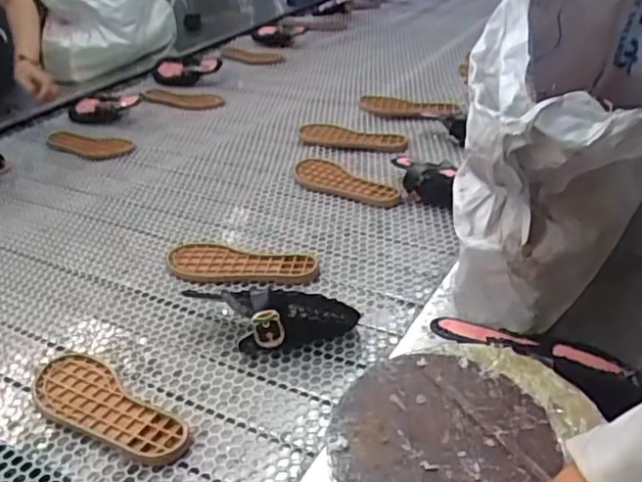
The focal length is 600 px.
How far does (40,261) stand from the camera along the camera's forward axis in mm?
920

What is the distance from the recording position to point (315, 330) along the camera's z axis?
71.9 cm

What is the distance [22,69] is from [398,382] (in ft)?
3.59

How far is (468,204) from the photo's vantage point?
0.64 metres

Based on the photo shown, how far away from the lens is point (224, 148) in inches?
48.47

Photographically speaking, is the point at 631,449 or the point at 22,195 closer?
the point at 631,449

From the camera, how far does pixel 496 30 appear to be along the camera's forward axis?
0.70 meters

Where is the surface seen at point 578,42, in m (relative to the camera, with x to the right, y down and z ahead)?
(0.335, -0.256, 0.772)

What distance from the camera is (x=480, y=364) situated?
0.54m

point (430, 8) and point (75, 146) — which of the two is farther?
point (430, 8)

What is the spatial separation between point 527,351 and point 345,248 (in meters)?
0.39

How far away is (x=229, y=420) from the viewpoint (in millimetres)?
633

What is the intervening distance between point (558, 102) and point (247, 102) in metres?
1.04

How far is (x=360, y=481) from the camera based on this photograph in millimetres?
446

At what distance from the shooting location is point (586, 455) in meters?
0.32

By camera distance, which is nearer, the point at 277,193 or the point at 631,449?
the point at 631,449

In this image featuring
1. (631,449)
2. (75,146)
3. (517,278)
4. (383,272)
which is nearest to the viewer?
(631,449)

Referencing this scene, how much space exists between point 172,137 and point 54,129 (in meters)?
0.26

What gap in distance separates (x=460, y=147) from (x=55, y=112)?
90.4 cm

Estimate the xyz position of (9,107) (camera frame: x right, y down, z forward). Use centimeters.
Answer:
(-68.2, -29.1, 136.2)

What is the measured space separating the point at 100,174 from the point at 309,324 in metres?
0.64

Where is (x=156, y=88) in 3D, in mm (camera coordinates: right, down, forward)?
(-400, -369, 1499)

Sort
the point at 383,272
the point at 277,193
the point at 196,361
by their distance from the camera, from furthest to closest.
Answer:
the point at 277,193 → the point at 383,272 → the point at 196,361
